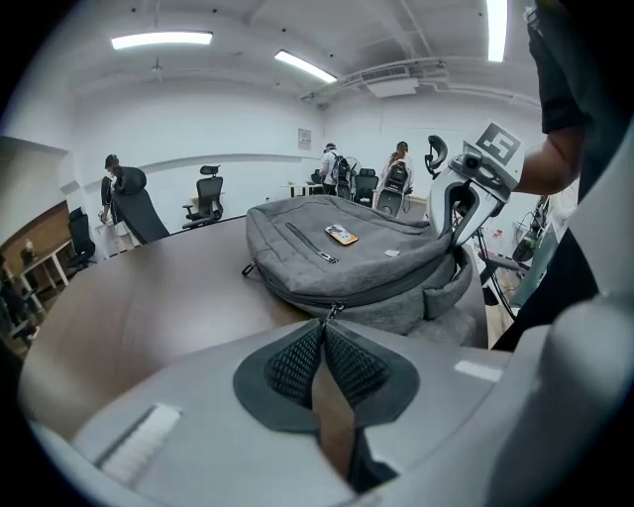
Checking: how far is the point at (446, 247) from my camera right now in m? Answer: 0.16
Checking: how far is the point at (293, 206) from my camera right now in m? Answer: 0.39
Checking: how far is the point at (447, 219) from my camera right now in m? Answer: 0.16
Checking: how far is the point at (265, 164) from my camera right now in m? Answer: 3.08
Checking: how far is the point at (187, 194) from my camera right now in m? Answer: 2.18
